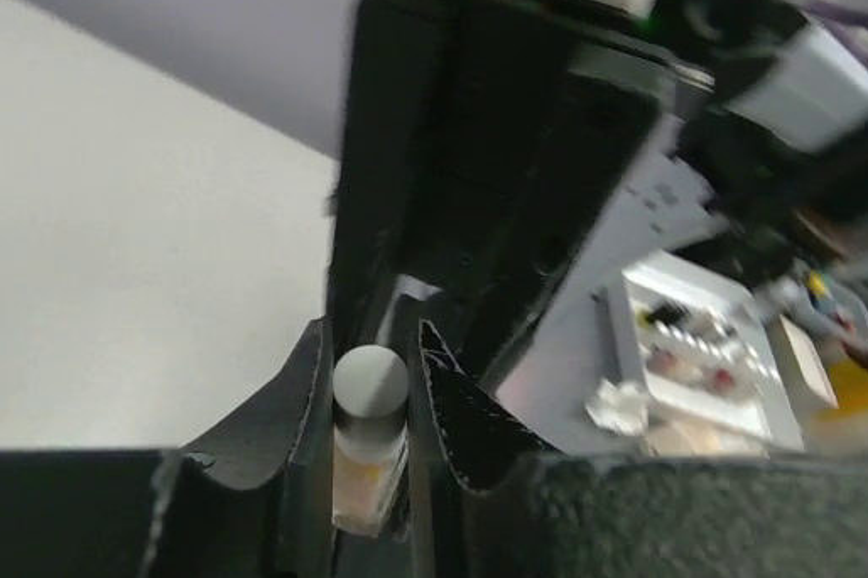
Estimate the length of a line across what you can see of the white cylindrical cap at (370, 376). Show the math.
Physical size ≈ 1.5 cm
Opposite edges: (370, 345), (370, 418)
Size in pixels = 418 - 345 = 73 px
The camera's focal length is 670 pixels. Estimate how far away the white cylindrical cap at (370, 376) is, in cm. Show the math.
Depth = focal length · physical size / size in pixels = 670 · 1.5 / 73 = 13.8 cm
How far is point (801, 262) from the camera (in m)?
2.039
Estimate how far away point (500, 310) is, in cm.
15.9
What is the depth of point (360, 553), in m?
0.540
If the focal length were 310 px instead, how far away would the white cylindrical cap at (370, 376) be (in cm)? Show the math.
Depth = focal length · physical size / size in pixels = 310 · 1.5 / 73 = 6.4 cm
